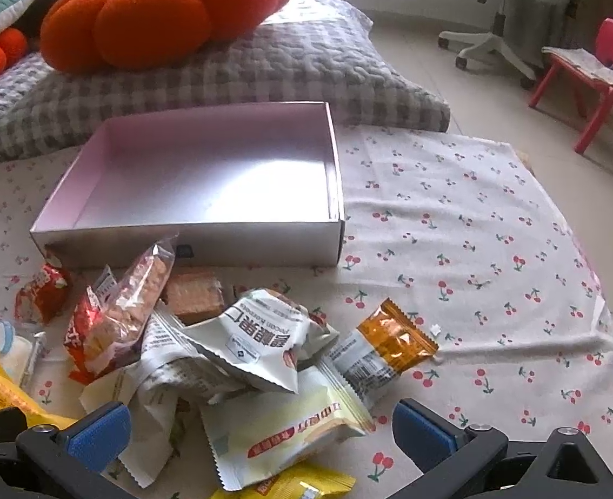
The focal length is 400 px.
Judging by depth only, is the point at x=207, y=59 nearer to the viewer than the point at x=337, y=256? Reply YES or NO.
NO
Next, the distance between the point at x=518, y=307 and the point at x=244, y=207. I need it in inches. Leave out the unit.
9.8
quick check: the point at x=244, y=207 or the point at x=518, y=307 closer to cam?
point at x=518, y=307
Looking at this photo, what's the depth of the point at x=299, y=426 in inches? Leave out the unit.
7.9
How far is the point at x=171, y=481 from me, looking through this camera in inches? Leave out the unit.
7.6
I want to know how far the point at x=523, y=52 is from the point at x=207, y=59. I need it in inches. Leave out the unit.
73.8
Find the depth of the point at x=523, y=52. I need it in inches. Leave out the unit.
65.1
